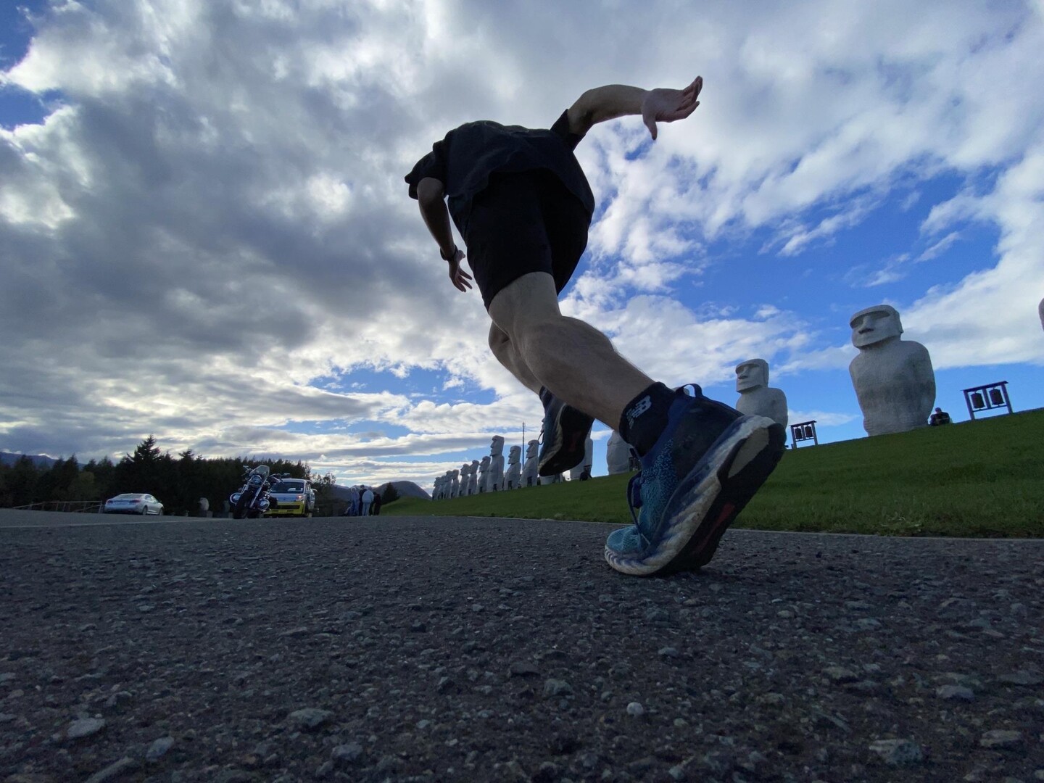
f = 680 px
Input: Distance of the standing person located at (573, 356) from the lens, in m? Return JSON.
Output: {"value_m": 1.64}
